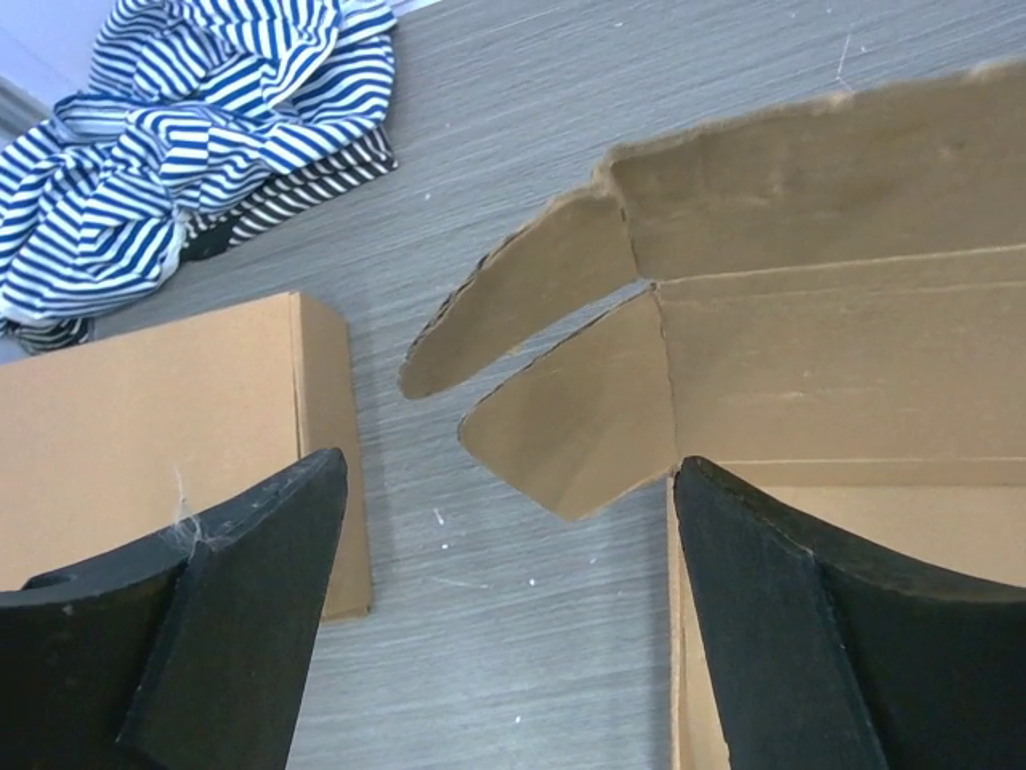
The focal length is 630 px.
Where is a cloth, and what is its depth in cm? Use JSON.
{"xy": [212, 97], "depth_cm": 42.6}
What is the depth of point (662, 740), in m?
0.32
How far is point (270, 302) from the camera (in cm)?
35.9
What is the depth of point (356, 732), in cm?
35.8
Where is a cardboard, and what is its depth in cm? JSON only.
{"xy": [215, 400], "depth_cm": 35.4}
